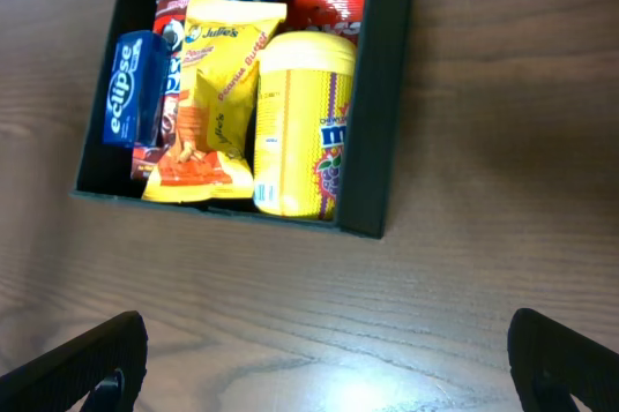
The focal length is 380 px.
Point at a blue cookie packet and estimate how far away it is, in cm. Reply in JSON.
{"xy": [136, 87], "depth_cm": 25.1}
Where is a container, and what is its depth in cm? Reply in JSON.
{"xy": [106, 182], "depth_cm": 26.9}
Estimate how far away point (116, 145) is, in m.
0.27
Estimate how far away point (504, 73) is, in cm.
23.3
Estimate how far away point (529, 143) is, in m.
0.22
